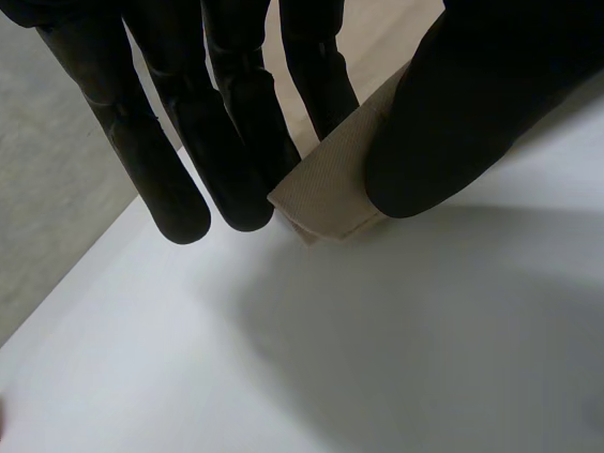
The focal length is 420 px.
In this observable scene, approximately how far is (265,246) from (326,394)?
0.288 feet

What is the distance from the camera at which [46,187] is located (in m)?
0.47

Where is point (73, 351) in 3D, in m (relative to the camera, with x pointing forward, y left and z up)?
(0.261, 0.145, -0.080)

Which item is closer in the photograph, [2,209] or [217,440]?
[217,440]

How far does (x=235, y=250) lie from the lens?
0.20 metres

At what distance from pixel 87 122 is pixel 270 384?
0.47 metres

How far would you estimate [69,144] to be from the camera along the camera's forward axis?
475 millimetres

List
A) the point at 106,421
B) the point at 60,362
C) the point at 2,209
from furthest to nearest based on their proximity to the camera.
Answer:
the point at 2,209
the point at 60,362
the point at 106,421

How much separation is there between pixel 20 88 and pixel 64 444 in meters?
0.41

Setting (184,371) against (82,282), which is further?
(82,282)

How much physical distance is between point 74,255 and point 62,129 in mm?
146

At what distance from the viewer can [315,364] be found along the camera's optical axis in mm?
114

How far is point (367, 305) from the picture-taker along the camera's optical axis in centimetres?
11.5

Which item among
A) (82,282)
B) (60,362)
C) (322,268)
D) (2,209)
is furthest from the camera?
(2,209)

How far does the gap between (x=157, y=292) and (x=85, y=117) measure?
34.6cm

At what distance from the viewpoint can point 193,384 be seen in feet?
0.48

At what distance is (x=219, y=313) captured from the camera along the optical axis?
170 millimetres

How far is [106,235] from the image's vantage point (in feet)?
1.55

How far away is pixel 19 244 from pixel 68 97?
174mm

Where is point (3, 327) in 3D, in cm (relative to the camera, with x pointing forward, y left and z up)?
(45.0, 32.9, -11.1)

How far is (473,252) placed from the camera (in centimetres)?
10.5

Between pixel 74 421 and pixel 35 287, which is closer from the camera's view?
pixel 74 421

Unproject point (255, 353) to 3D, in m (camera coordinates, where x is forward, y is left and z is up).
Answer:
(0.136, 0.015, -0.042)
